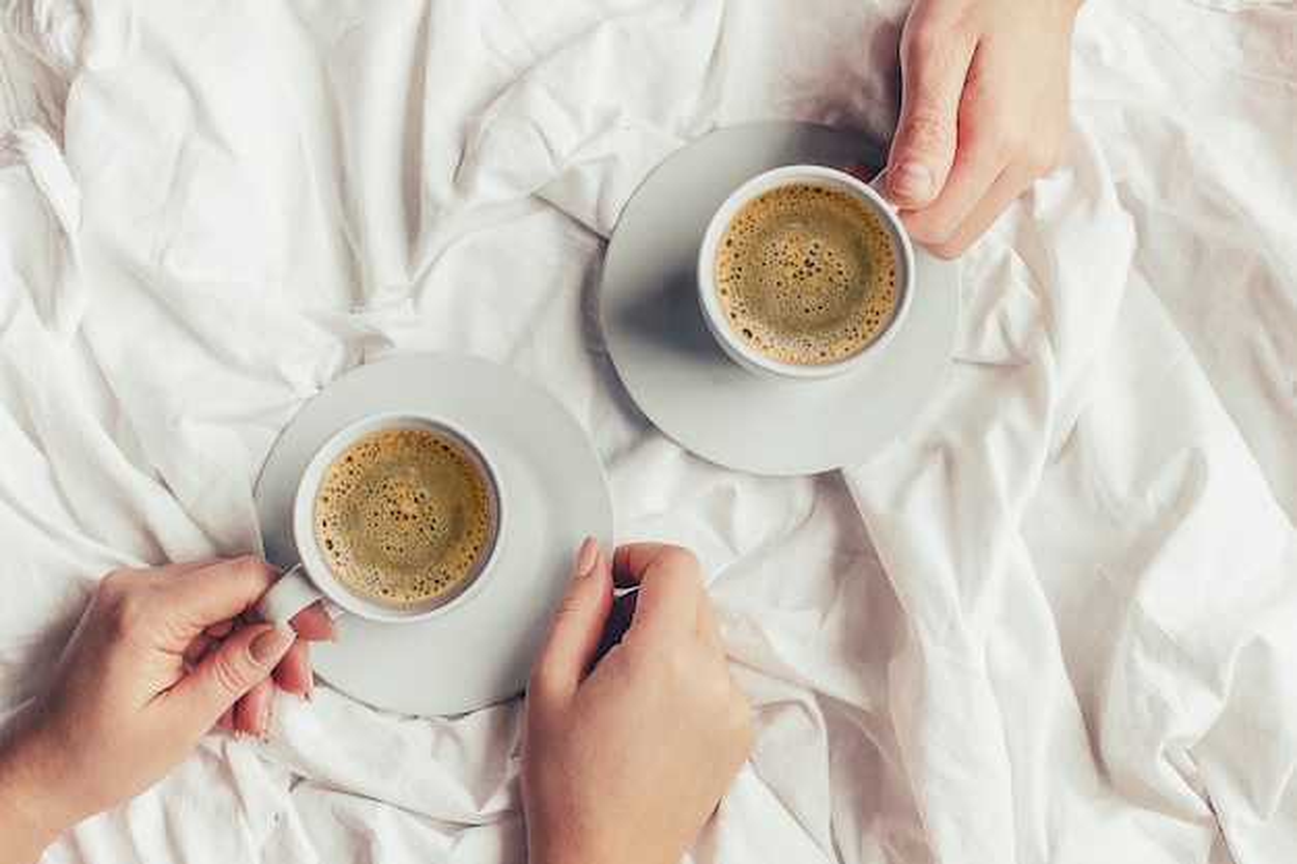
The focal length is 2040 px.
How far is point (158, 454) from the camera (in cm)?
75.2
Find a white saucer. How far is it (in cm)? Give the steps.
Pixel: (699, 365)
Edge pixels: (637, 191), (869, 452)
Apparent size = √((869 − 637)² + (452 − 191)²) = 349 px
Real size ≈ 13.0 cm
Depth = focal length × real size ÷ apparent size = 2040 × 13.0 ÷ 349 = 76.0 cm
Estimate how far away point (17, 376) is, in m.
0.75
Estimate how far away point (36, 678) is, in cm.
74.7
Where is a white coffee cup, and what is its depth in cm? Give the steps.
Pixel: (413, 510)
Edge pixels: (266, 620), (481, 448)
Apparent size = √((481 − 266)² + (620 − 448)²) = 275 px
Real size ≈ 9.6 cm
Depth = focal length × real size ÷ apparent size = 2040 × 9.6 ÷ 275 = 71.2 cm
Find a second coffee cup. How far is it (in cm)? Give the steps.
Pixel: (392, 521)
Edge pixels: (262, 616), (485, 454)
Apparent size = √((485 − 262)² + (616 − 454)²) = 276 px
Real size ≈ 9.9 cm
Depth = focal length × real size ÷ apparent size = 2040 × 9.9 ÷ 276 = 73.2 cm
